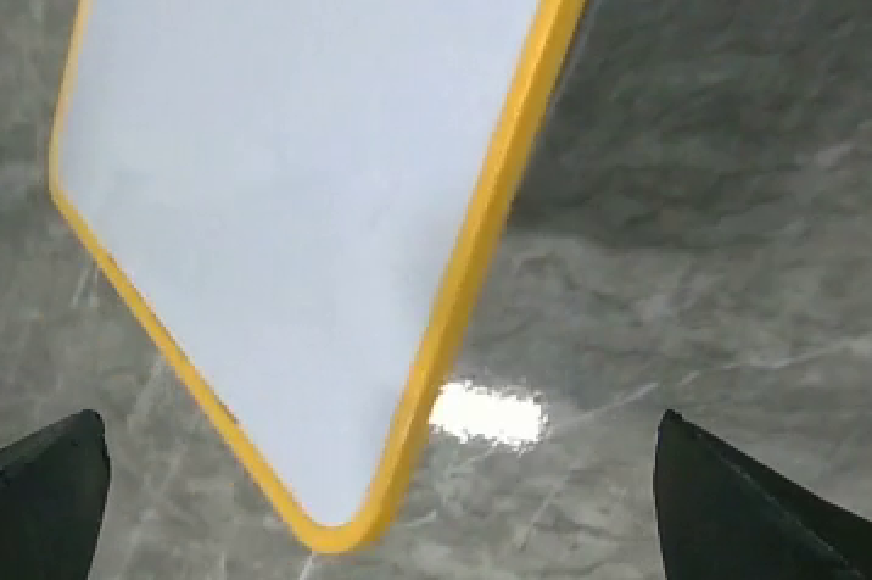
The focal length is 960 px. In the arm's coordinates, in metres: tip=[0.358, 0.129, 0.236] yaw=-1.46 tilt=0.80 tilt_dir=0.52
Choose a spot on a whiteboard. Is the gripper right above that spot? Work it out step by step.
Whiteboard: pixel (349, 222)
Going straight down, the gripper lands at: (631, 284)
Offset right in the image ~ -0.037 m
Offset up in the image ~ 0.029 m
Image right, in the arm's axes = (cos(yaw), sin(yaw)) = (cos(-1.46), sin(-1.46)) = (0.111, -0.994)
Image up, in the arm's axes = (-sin(yaw), cos(yaw)) = (0.994, 0.111)
Move = offset right * image right + offset up * image up = -0.037 * (0.111, -0.994) + 0.029 * (0.994, 0.111) = (0.025, 0.040) m
Target = tip + move = (0.358, 0.129) + (0.025, 0.040) = (0.383, 0.169) m
Length of the move = sqrt(0.025**2 + 0.040**2) = 0.047 m
Lined up (within 0.02 m)? 0.047 >= 0.02, so no
